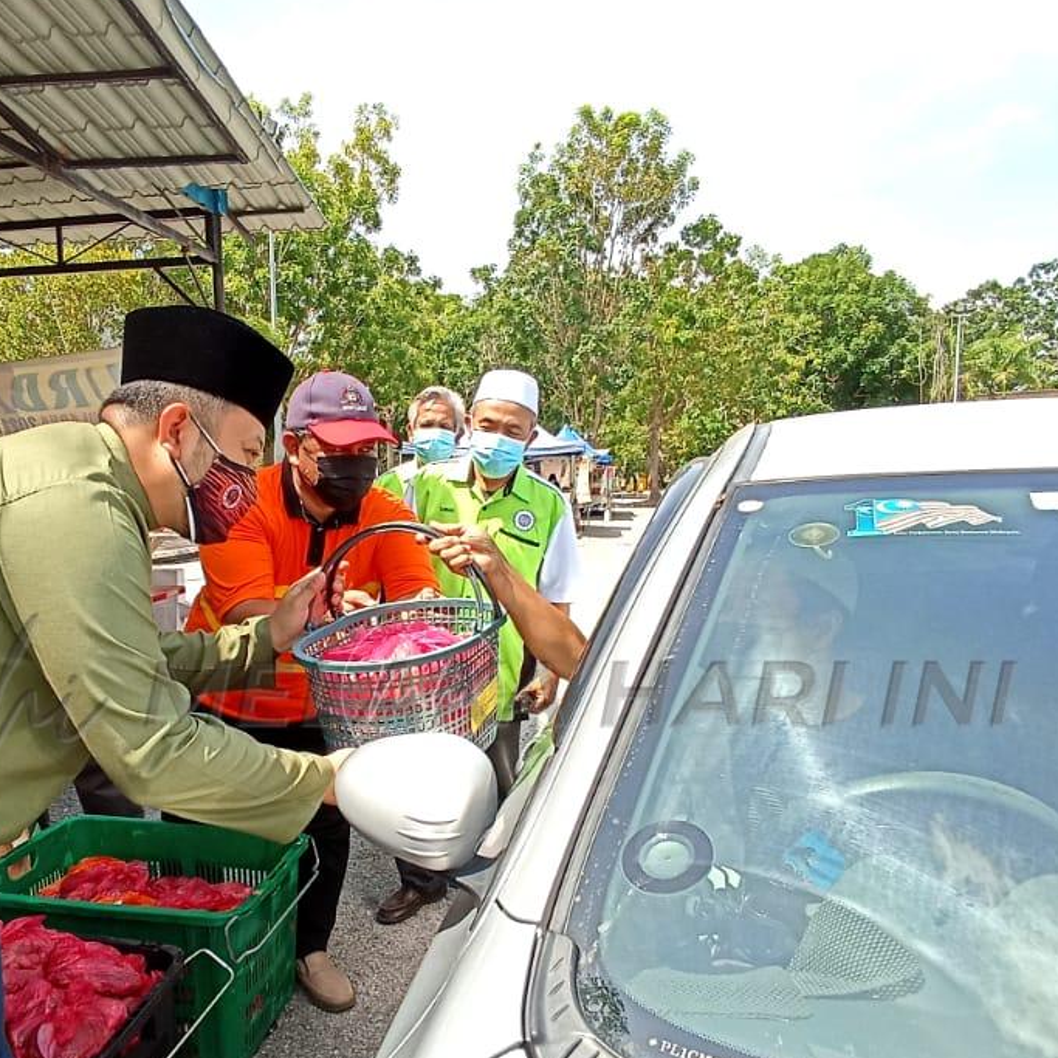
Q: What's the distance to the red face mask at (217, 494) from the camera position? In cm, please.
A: 144.7 cm.
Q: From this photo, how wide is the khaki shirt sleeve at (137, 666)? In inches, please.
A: 7.8 in.
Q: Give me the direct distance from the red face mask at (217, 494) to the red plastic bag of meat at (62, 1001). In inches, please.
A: 29.2 in.
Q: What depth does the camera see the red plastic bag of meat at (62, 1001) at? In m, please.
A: 1.609 m.
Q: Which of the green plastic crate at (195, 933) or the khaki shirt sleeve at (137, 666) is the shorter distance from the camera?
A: The khaki shirt sleeve.
